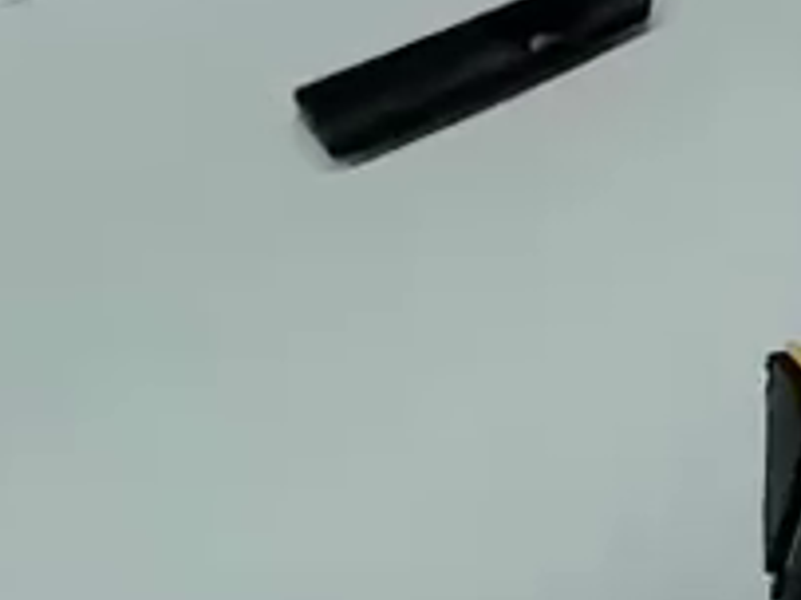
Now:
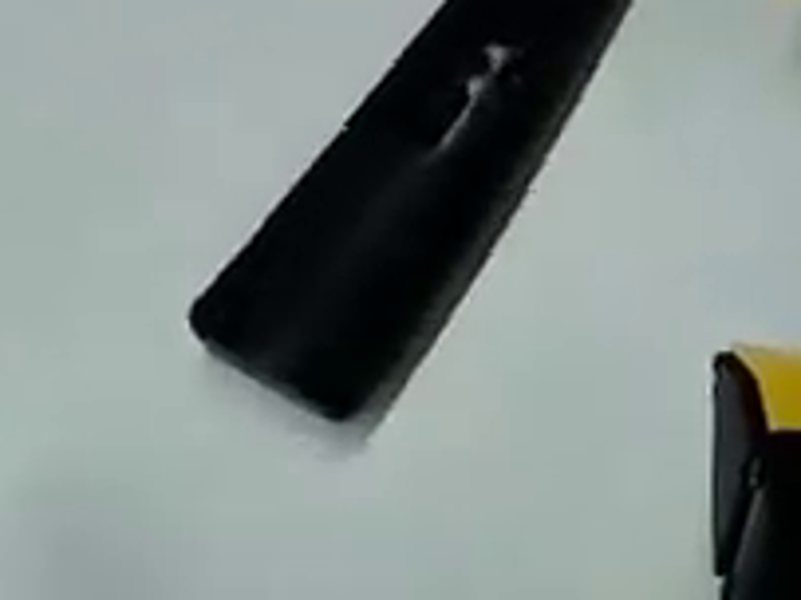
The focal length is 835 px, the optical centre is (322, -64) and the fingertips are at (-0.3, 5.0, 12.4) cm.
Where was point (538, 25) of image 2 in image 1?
[574, 34]
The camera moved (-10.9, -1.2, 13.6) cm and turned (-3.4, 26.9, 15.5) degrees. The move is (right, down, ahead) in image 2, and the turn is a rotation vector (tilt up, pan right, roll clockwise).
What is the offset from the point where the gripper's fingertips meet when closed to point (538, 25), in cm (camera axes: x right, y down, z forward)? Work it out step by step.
In image 1: (574, 34)
Lens distortion: small
With the camera's turn undone = (574, 34) rotated by (3.4, -26.9, -15.5) degrees = (187, -34)
Shift in x = 187 - 538 = -351 px
Pixels from centre = 187 - 322 = -135 px
Depth = (focal length * move right - pixels from centre * move ahead) / shift = (835 * (-10.9) - (-135) * 13.6) / (-351) = (-9101.5 - (-1836)) / (-351) = -7265.5 / (-351) = 20.7 cm
Right of the camera ≈ 5.5 cm
Down from the camera ≈ 2.3 cm
From the fingertips = (right, down, depth) - fingertips = (5.5, 2.3, 20.7) - (-0.3, 5.0, 12.4) = (5.8, -2.7, 8.3) cm
Between the fingers? no
